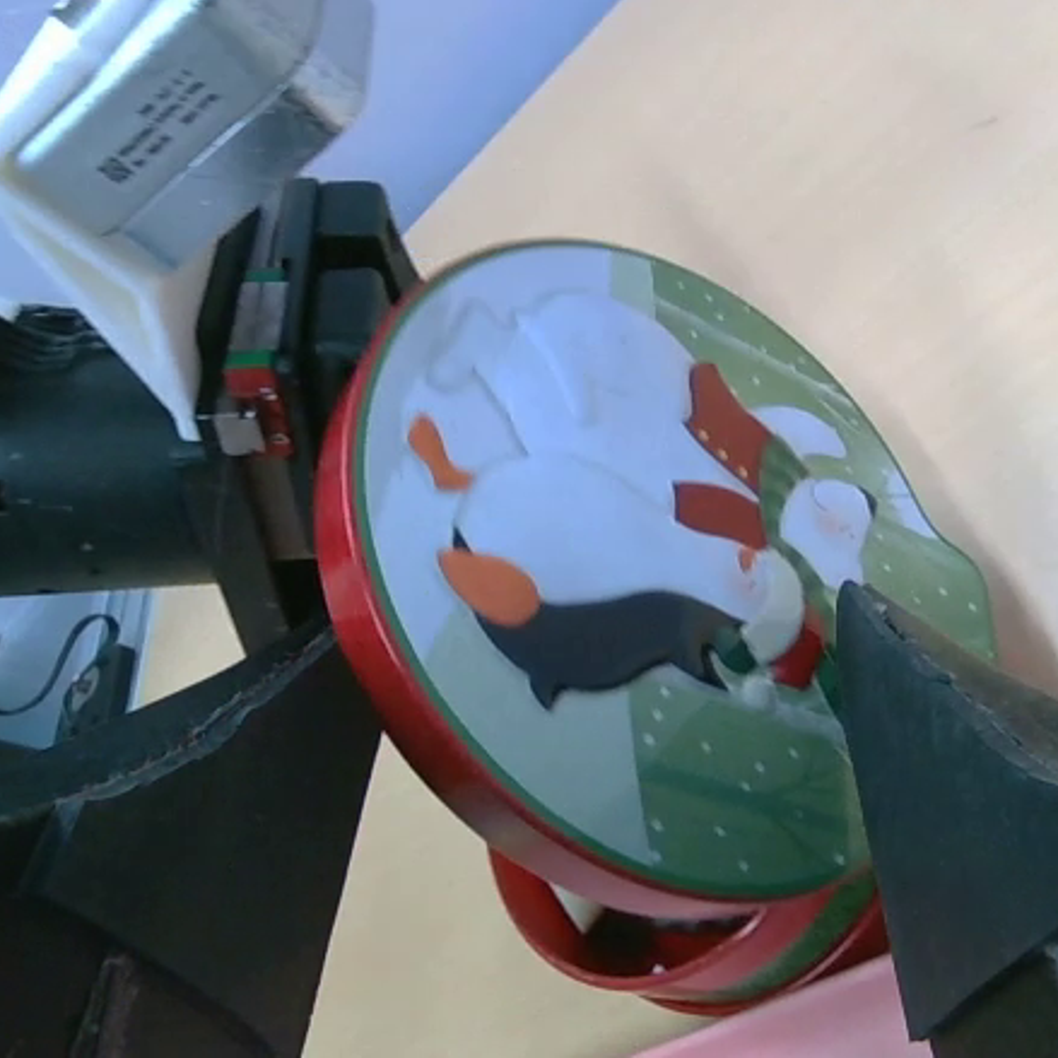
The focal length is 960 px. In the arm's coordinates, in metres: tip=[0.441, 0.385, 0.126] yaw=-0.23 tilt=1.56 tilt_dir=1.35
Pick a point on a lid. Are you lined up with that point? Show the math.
Lid: pixel (606, 497)
Spot straight below the gripper: (891, 786)
Error right in the image ≈ 0.010 m (as if seen from straight overhead; perspective puts the point's pixel left of the landing spot)
Error up in the image ≈ 0.009 m
Image right, in the arm's axes = (cos(yaw), sin(yaw)) = (cos(-0.23), sin(-0.23)) = (0.974, -0.228)
Image up, in the arm's axes = (-sin(yaw), cos(yaw)) = (0.228, 0.974)
Move = error right × image right + error up × image up = 0.010 × (0.974, -0.228) + 0.009 × (0.228, 0.974) = (0.012, 0.006) m
Goal = tip + move = (0.441, 0.385) + (0.012, 0.006) = (0.453, 0.391) m
Distance to move = √(0.012² + 0.006²) = 0.013 m
Lined up (within 0.02 m)? 0.013 < 0.02, so yes
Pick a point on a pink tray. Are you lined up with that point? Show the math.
Pink tray: pixel (847, 1015)
Spot straight below the gripper: (891, 786)
Error right in the image ≈ -0.015 m
Error up in the image ≈ -0.044 m
Image right, in the arm's axes = (cos(yaw), sin(yaw)) = (cos(-0.23), sin(-0.23)) = (0.974, -0.228)
Image up, in the arm's axes = (-sin(yaw), cos(yaw)) = (0.228, 0.974)
Move = error right × image right + error up × image up = -0.015 × (0.974, -0.228) + (-0.044) × (0.228, 0.974) = (-0.025, -0.039) m
Goal = tip + move = (0.441, 0.385) + (-0.025, -0.039) = (0.416, 0.346) m
Distance to move = √((-0.025)² + (-0.039)²) = 0.046 m
Lined up (within 0.02 m)? 0.046 ≥ 0.02, so no
